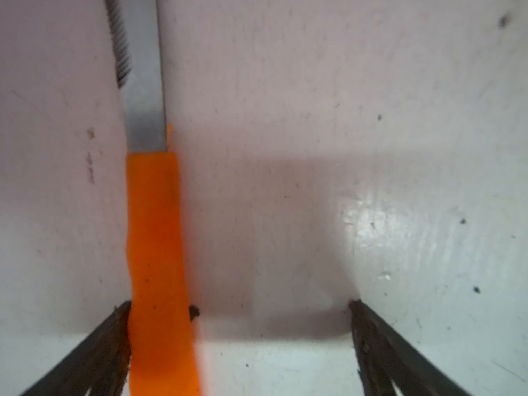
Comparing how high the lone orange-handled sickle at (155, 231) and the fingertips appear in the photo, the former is higher.
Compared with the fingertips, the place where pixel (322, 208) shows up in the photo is higher.
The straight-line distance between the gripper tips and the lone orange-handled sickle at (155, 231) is 4.8 centimeters.
